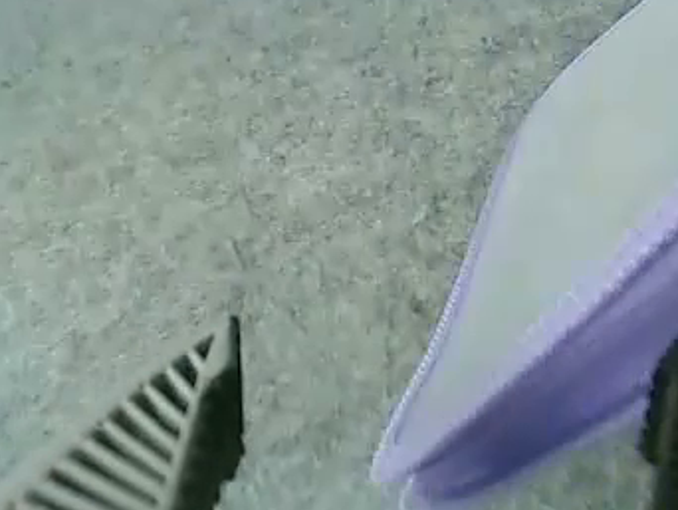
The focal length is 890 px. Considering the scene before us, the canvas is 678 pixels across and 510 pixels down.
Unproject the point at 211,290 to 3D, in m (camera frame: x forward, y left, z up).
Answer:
(0.359, 0.051, -0.014)

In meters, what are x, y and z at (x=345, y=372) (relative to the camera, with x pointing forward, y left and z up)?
(0.325, -0.002, -0.042)

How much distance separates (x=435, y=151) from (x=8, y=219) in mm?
201

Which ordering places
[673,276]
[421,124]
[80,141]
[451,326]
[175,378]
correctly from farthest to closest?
1. [80,141]
2. [421,124]
3. [451,326]
4. [673,276]
5. [175,378]

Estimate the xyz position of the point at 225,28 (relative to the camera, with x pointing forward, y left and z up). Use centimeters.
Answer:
(42.7, 5.5, 10.9)

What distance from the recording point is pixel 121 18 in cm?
45.3

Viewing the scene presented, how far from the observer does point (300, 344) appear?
1.099 ft

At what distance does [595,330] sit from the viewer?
0.15 metres

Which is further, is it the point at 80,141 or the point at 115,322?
the point at 80,141

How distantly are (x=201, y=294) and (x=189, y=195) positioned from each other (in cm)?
5.0

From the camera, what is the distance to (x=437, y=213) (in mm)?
343

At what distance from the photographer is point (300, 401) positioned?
32.5 cm

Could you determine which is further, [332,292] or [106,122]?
[106,122]

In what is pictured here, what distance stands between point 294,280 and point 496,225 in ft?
0.27

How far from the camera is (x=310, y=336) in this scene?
0.34 metres

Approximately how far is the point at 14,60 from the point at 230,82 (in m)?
0.14

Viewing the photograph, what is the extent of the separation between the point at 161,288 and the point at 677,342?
275 mm

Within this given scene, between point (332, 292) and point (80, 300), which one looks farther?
point (80, 300)

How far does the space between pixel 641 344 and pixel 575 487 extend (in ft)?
0.50

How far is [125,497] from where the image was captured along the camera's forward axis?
0.09 m

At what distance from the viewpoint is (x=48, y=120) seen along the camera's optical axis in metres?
0.44

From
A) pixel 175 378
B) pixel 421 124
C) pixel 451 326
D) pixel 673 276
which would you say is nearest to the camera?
pixel 175 378

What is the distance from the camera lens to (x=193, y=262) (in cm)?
36.8
